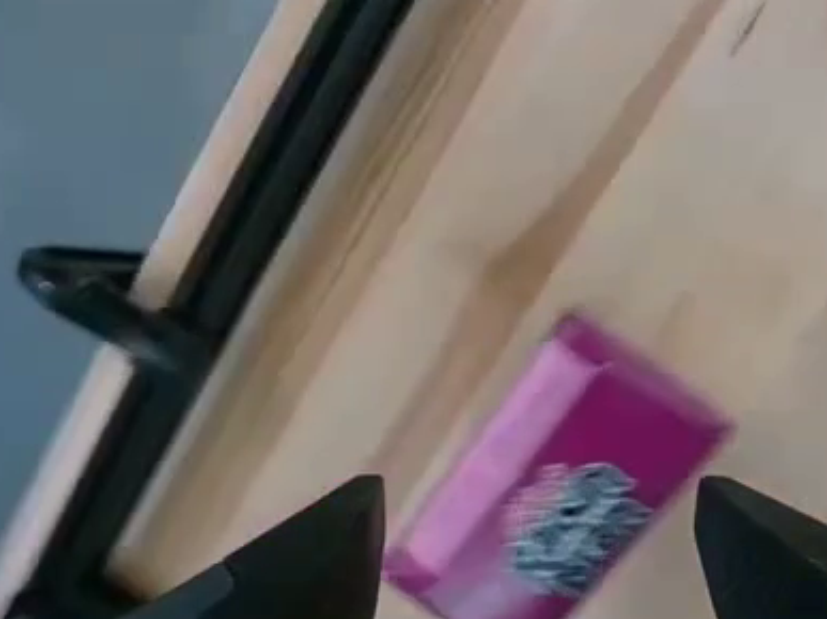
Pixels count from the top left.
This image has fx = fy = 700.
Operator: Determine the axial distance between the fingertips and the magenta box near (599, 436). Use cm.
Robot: 2.8
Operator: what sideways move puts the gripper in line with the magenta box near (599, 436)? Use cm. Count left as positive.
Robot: -1.2
